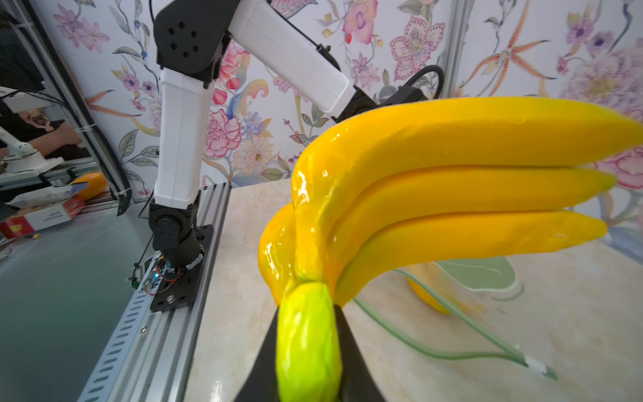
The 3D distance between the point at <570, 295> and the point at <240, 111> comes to 30.3 in.
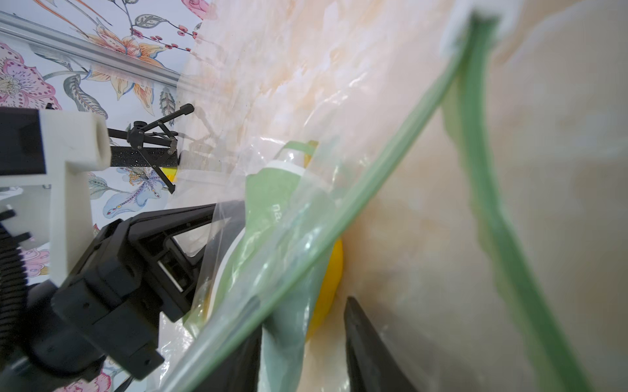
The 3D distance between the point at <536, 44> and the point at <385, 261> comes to 3.1 in.
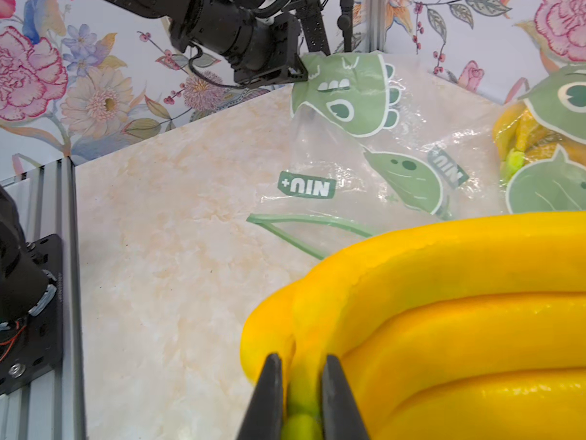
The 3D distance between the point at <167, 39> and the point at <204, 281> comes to 18.3 in.
